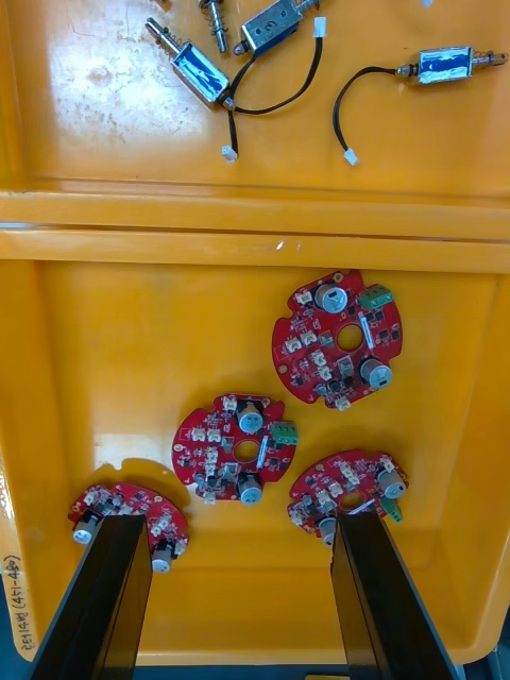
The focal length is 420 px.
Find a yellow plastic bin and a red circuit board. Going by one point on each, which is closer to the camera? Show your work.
Yellow plastic bin: pixel (128, 270), depth: about 26.6 cm
Red circuit board: pixel (162, 517), depth: about 31.3 cm
Depths: 26.6 < 31.3
Closer to the camera: yellow plastic bin
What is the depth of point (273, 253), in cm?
20.2
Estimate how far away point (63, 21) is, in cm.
22.1
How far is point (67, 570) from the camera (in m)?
0.323
